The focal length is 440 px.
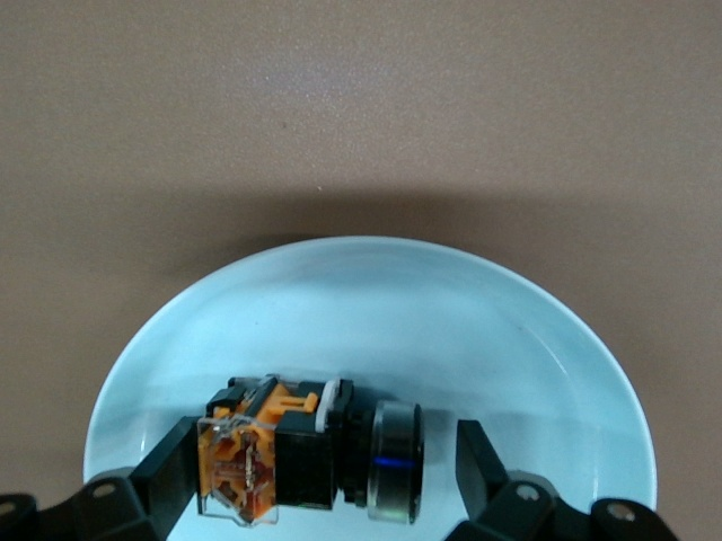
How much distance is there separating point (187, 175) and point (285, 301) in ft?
0.17

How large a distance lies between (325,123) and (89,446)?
12.6cm

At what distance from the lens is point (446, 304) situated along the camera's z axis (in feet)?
0.46

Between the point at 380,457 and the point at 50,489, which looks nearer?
the point at 380,457

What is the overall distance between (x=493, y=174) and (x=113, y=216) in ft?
0.41

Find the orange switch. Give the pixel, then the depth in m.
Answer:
[265,451], 0.125 m

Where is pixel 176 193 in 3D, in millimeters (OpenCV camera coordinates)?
(-60, -25, 140)

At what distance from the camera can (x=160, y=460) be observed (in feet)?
0.40

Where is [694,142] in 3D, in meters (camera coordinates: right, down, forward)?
(0.101, -0.040, 0.133)

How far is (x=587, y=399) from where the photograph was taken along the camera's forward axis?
0.467ft

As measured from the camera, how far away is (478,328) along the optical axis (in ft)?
0.46

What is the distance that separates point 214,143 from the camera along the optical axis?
13.6 cm

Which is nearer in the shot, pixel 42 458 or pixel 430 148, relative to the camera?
pixel 430 148

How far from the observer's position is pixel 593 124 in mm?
132

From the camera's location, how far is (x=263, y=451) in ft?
0.41

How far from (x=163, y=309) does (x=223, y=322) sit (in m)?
0.02

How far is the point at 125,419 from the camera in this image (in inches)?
5.65
